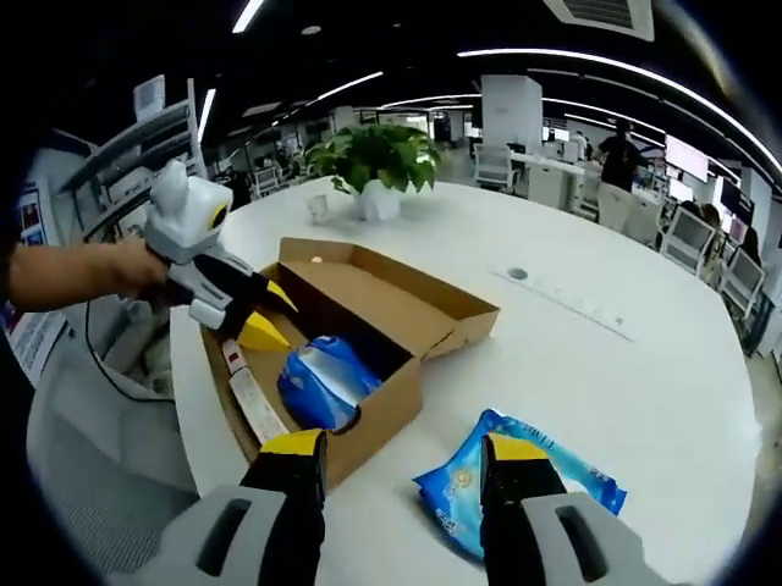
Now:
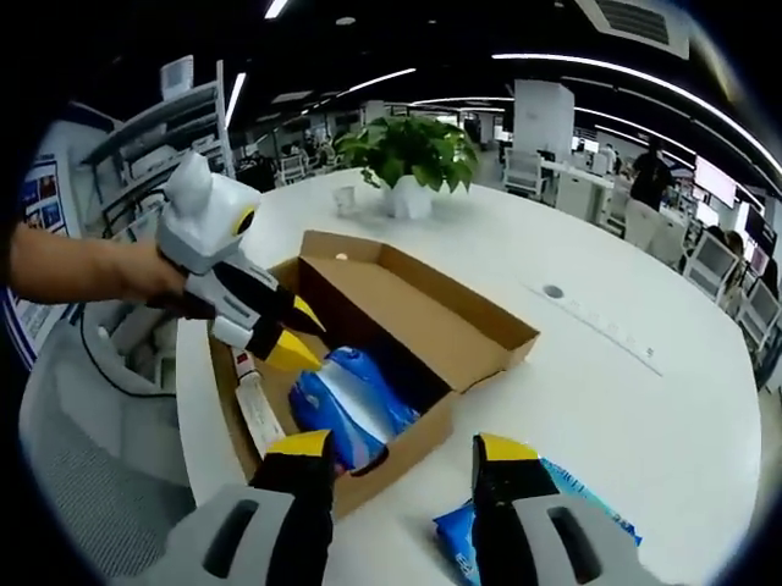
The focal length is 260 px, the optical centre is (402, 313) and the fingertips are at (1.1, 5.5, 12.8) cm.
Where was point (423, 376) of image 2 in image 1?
[390, 350]
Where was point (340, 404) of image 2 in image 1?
[321, 382]
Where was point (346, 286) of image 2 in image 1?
[322, 284]
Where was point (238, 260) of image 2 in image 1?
[217, 252]
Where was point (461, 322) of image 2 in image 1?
[428, 308]
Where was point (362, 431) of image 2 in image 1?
[341, 402]
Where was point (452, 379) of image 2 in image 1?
[414, 348]
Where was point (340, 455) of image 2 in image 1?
[324, 426]
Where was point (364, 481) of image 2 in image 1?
[346, 443]
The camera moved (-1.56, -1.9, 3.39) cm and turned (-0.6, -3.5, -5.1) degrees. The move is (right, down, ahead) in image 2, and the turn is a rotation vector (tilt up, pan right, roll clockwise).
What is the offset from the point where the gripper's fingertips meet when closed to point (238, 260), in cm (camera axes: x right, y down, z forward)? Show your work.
In image 1: (217, 252)
Lens distortion: too large to triangulate
Depth by eye ≈ 19.4 cm
Right of the camera ≈ -14.5 cm
Down from the camera ≈ -4.8 cm
Offset = (right, down, depth) - fingertips = (-14.5, -4.8, 19.4) - (1.1, 5.5, 12.8) = (-15.6, -10.3, 6.6) cm
Between the fingers? no
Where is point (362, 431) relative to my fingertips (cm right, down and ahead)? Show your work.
In image 1: (341, 402)
Lens distortion: too large to triangulate
Depth by eye ≈ 17.7 cm
Right of the camera ≈ -3.0 cm
Down from the camera ≈ 8.7 cm
Offset = (right, down, depth) - fingertips = (-3.0, 8.7, 17.7) - (1.1, 5.5, 12.8) = (-4.1, 3.2, 4.9) cm
Between the fingers? no
